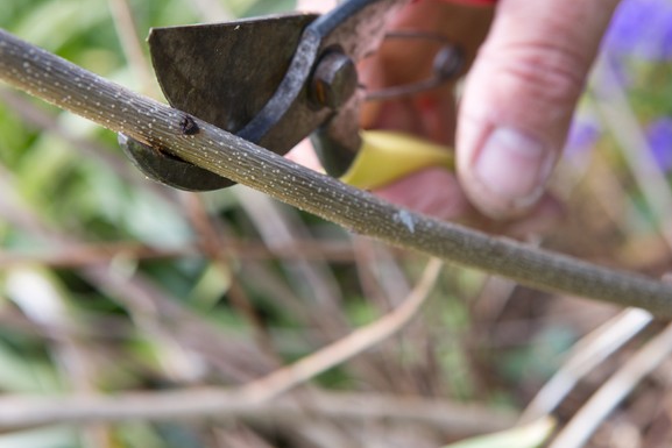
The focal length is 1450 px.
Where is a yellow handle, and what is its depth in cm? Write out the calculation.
Location: (394, 158)
Edge pixels: (341, 177), (451, 149)
Size in the image = sqrt((451 - 341)^2 + (177 - 149)^2) = 114 px
Real size: about 3.6 cm
Distance from the camera = focal length * real size / size in the image = 1450 * 3.6 / 114 = 45.8 cm
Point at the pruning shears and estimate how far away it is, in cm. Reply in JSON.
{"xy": [312, 71], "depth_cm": 40.3}
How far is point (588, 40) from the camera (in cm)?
44.7
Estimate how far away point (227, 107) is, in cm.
36.9
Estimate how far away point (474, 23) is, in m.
0.527
